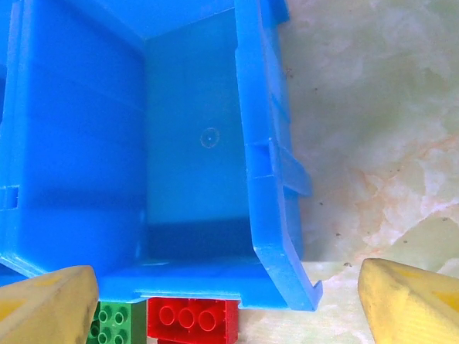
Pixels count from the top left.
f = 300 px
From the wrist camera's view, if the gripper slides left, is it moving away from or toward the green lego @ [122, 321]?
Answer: toward
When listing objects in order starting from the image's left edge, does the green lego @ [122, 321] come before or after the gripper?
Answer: before
